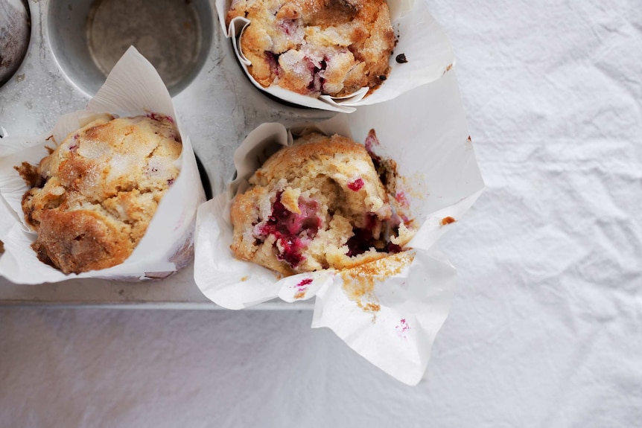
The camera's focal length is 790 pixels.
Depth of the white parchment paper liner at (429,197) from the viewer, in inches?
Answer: 14 inches
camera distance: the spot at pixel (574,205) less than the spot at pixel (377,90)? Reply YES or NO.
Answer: NO
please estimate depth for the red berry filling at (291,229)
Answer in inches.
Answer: 13 inches
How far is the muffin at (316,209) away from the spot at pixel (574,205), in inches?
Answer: 6 inches
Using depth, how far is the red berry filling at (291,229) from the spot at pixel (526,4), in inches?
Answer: 7 inches
